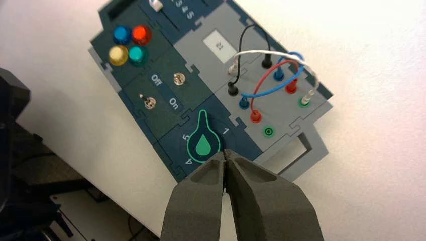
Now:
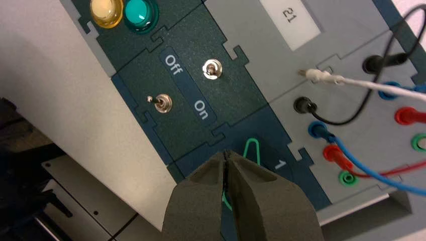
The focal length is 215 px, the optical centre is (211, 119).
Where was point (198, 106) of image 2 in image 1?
[171, 102]
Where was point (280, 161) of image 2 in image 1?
[225, 128]
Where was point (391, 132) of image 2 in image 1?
[286, 99]
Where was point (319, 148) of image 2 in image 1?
[247, 115]
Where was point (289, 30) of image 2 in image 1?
[220, 53]
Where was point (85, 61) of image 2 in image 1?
[99, 99]
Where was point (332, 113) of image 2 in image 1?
[250, 91]
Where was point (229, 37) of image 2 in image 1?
[188, 61]
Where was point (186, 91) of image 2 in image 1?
[164, 94]
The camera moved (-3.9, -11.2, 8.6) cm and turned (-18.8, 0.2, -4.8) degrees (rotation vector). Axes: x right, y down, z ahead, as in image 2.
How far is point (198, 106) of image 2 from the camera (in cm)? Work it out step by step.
Match in image 1: (171, 102)
Lens distortion: small
Corrected for the turn = (171, 102) rotated by (18.8, -0.2, 4.8) degrees = (172, 23)
Parallax in y = 23 - 106 = -83 px
Pixels from centre = 23 - 119 = -96 px
Depth = (focal length * move down - pixels from centre * move ahead) / parallax = (215 * (-11.2) - (-96) * 8.6) / (-83) = (-2408 - (-825.6)) / (-83) = -1582.4 / (-83) = 19.1 cm
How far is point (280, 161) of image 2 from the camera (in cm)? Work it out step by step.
Match in image 1: (225, 128)
Lens distortion: small
Corrected for the turn = (225, 128) rotated by (18.8, -0.2, 4.8) degrees = (227, 57)
Parallax in y = 57 - 161 = -104 px
Pixels from centre = 57 - 119 = -62 px
Depth = (focal length * move down - pixels from centre * move ahead) / parallax = (215 * (-11.2) - (-62) * 8.6) / (-104) = (-2408 - (-533.2)) / (-104) = -1874.8 / (-104) = 18.0 cm
